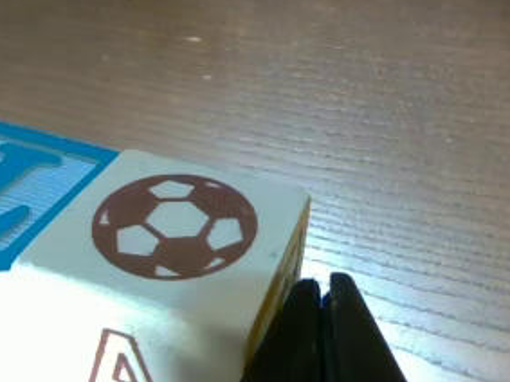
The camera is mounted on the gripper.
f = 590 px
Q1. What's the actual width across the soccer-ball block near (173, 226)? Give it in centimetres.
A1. Approx. 2.4 cm

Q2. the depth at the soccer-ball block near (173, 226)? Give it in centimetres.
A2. Approx. 8.9 cm

